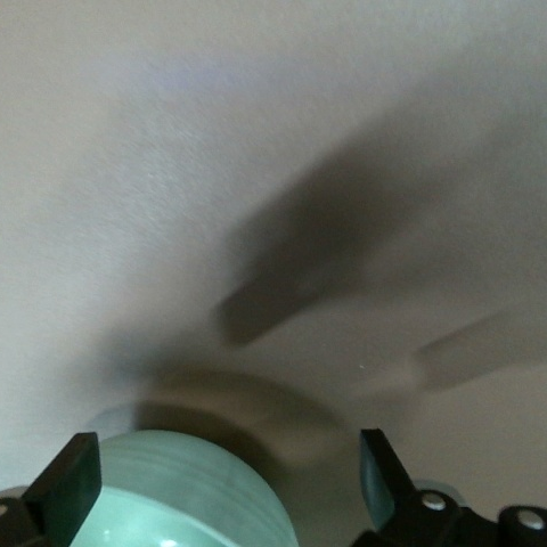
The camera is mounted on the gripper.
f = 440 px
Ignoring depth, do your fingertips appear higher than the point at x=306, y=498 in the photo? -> yes
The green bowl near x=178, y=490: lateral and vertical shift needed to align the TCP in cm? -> left: 2.0 and down: 2.0
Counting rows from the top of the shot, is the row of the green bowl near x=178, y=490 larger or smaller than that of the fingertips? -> larger
